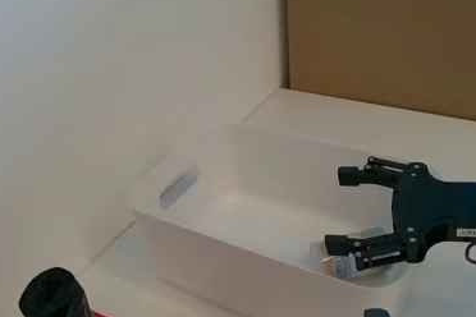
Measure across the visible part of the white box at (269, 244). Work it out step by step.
Physical size ≈ 21.5 cm
Opposite edges: (243, 314), (309, 139)
Apparent size = √((309 - 243)² + (314 - 139)²) = 187 px
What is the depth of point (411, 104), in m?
0.870
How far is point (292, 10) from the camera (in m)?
0.905
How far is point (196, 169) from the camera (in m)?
0.640
